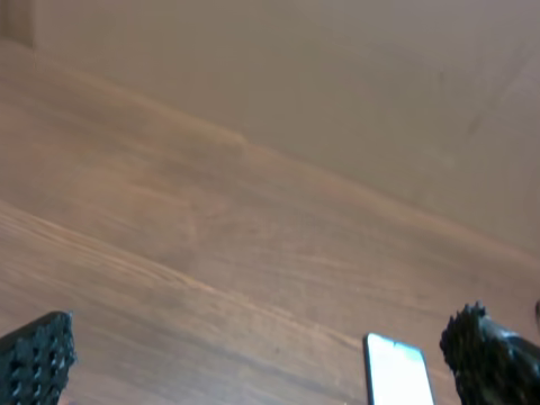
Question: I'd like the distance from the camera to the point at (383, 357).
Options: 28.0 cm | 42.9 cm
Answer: 42.9 cm

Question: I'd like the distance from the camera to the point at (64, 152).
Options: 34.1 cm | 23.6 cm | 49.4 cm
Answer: 49.4 cm

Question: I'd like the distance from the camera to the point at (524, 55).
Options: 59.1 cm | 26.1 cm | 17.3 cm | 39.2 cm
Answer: 59.1 cm

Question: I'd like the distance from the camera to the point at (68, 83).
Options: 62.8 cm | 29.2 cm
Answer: 62.8 cm

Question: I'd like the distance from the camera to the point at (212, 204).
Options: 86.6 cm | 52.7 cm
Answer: 52.7 cm

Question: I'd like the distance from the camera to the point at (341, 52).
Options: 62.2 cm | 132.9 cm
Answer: 62.2 cm

